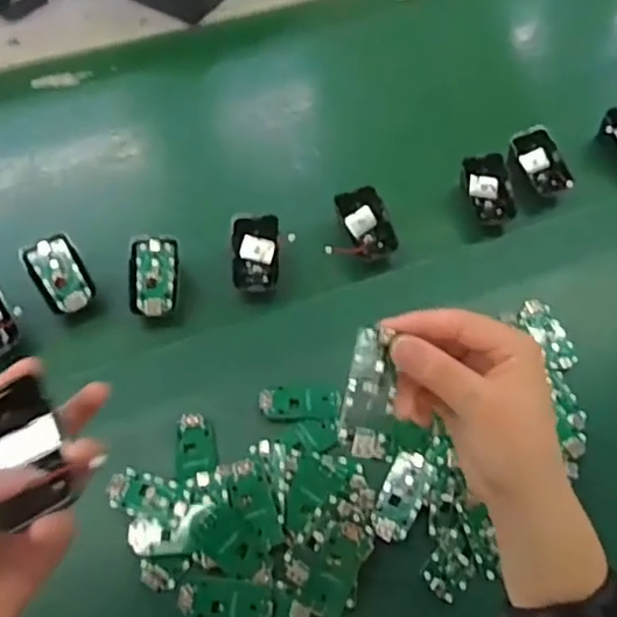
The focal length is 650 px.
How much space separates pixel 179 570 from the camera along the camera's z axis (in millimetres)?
481

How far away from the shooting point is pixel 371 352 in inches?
12.91

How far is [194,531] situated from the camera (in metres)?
0.480

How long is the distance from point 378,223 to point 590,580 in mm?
353

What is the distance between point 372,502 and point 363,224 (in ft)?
0.824

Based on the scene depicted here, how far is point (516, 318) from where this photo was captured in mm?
567

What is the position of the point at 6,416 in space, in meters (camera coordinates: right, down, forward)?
(-0.145, 0.052, 0.324)

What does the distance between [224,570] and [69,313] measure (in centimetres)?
25.5

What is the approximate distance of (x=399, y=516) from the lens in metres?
0.493

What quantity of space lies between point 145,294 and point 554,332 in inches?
13.98

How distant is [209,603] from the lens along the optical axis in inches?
18.45

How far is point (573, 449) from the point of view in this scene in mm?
508

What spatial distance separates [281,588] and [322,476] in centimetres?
8.1

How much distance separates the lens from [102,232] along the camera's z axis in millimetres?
681

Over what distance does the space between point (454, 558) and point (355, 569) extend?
7.5 centimetres

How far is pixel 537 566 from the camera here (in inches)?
13.93

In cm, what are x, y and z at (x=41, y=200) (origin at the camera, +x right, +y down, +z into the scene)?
(-27.3, -11.2, 67.9)

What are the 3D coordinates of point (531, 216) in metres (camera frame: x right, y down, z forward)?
(0.214, -0.088, 0.613)
